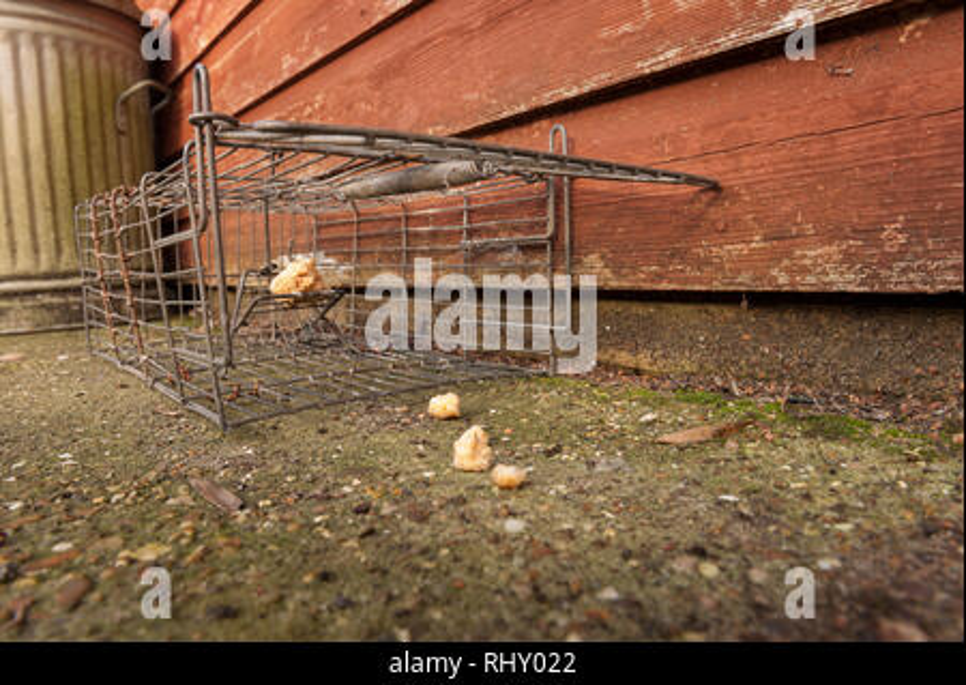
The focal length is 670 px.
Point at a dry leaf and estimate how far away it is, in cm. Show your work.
Location: (703, 432)
Edge pixels: (657, 441), (752, 421)
Size in pixels = √((752 − 657)² + (441 − 421)²) = 97 px
Actual size ≈ 5.0 cm
Depth = focal length × actual size / size in pixels = 670 × 5.0 / 97 = 34.5 cm
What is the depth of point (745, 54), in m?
0.389
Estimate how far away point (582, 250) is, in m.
0.486
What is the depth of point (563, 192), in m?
0.489
